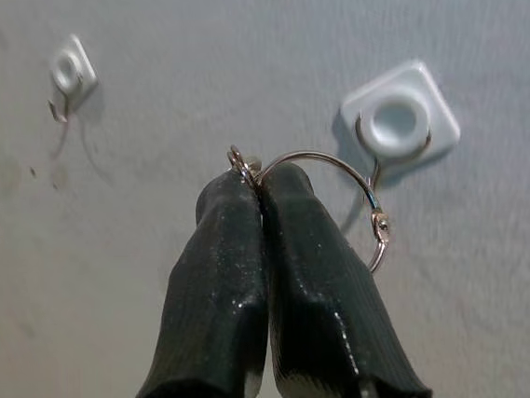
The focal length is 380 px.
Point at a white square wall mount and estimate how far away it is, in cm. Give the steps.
Position in the image: (402, 111)
Opposite edges: (376, 78), (423, 163)
Apparent size = sqrt((423 - 376)^2 + (163 - 78)^2) = 97 px
Physical size ≈ 4.0 cm
Distance from the camera = focal length * physical size / apparent size = 380 * 4.0 / 97 = 15.7 cm
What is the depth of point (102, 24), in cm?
25.3
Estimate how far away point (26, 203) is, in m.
0.35
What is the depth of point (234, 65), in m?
0.20
